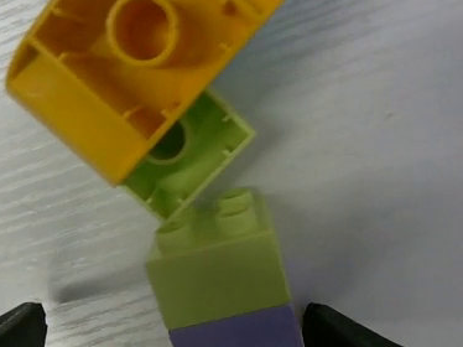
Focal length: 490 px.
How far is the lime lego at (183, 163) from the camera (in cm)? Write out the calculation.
Physical span: about 3.0 cm
Endpoints: (146, 205), (231, 111)
Apparent span = sqrt((231 - 146)^2 + (205 - 111)^2) = 127 px
Depth = focal length * physical span / apparent span = 490 * 3.0 / 127 = 11.6 cm
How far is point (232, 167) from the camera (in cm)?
13.5
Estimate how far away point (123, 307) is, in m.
0.15
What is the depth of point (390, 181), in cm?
13.3
